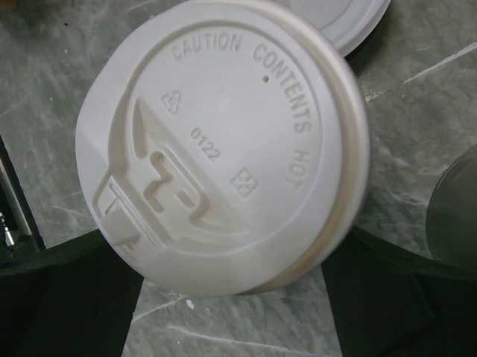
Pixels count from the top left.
(1) Compute the distance between the fingertips and the lid at (222, 137). Tell me briefly.
Solution: Something like 7.7 cm.
